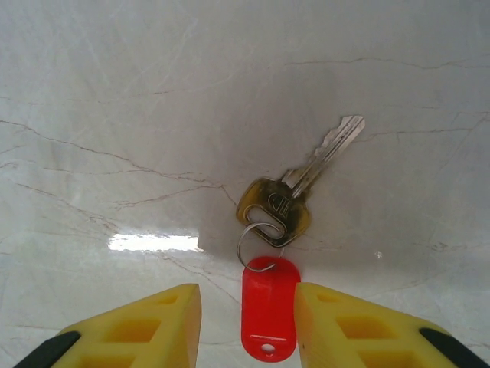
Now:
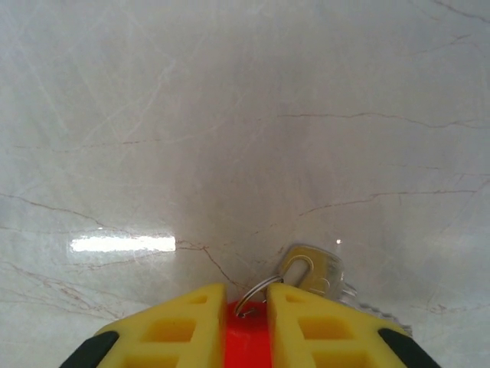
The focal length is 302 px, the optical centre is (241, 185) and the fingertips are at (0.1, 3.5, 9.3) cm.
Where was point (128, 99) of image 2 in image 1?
[158, 54]
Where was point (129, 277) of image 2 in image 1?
[159, 213]
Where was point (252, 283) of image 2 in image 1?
[263, 219]
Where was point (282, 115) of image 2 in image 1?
[288, 63]
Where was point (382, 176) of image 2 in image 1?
[380, 117]
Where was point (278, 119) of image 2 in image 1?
[285, 67]
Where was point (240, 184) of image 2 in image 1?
[253, 126]
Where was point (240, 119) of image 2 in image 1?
[251, 68]
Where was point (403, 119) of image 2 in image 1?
[398, 62]
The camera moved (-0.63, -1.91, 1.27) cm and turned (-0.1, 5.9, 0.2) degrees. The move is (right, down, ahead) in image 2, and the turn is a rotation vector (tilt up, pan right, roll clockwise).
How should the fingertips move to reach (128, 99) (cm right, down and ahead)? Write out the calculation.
Same point in image 1: (158, 54)
Lens distortion: small
Without the rotation = (158, 54) rotated by (0.1, -5.9, -0.2) degrees = (123, 49)
Disparity in y = 49 − 99 = -50 px
Pixels from centre = 49 − 185 = -136 px
Depth = (focal length × move down − pixels from centre × move ahead) / disparity = (302 × (-1.91) − (-136) × 1.27) / (-50) = (-576.82 − (-172.72)) / (-50) = -404.1 / (-50) = 8.1 cm
Right of the camera = (x − centre x) × depth / focal length = (128 − 241) × 8.1 / 302 = -3.0 cm
Down from the camera = (y − centre y) × depth / focal length = (99 − 185) × 8.1 / 302 = -2.3 cm
From the fingertips = (right, down, depth) − fingertips = (-3.0, -2.3, 8.1) − (0.1, 3.5, 9.3) = (-3.1, -5.8, -1.2) cm
Would closing now pinch that exact spot? no
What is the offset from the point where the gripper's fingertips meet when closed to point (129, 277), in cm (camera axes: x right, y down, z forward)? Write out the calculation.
Same point in image 1: (159, 213)
Lens distortion: small
Without the rotation = (159, 213) rotated by (0.1, -5.9, -0.2) degrees = (125, 214)
Disparity in y = 214 − 277 = -63 px
Pixels from centre = 214 − 185 = 29 px
Depth = (focal length × move down − pixels from centre × move ahead) / disparity = (302 × (-1.91) − 29 × 1.27) / (-63) = (-576.82 − 36.83) / (-63) = -613.65 / (-63) = 9.7 cm
Right of the camera = (x − centre x) × depth / focal length = (129 − 241) × 9.7 / 302 = -3.6 cm
Down from the camera = (y − centre y) × depth / focal length = (277 − 185) × 9.7 / 302 = 3.0 cm
From the fingertips = (right, down, depth) − fingertips = (-3.6, 3.0, 9.7) − (0.1, 3.5, 9.3) = (-3.7, -0.5, 0.4) cm
Would closing now pinch that exact spot? maybe
